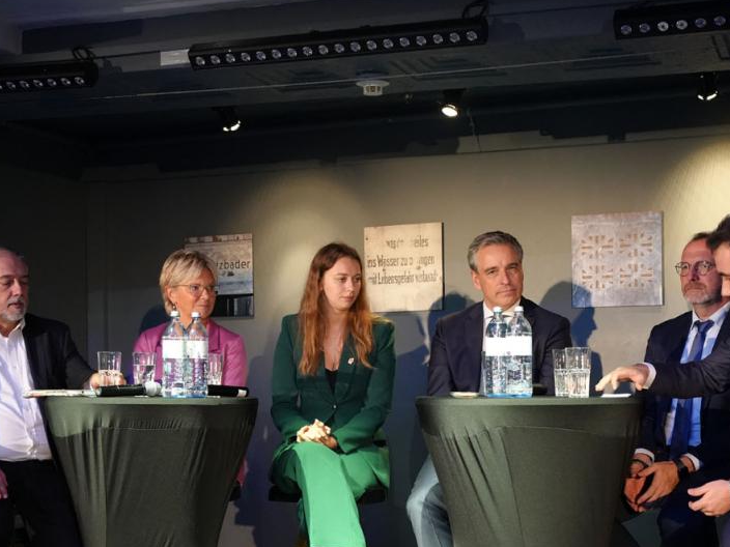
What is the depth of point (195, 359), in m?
3.496
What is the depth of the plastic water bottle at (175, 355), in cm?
348.8
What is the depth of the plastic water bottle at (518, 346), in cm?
312.9
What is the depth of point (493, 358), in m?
3.176
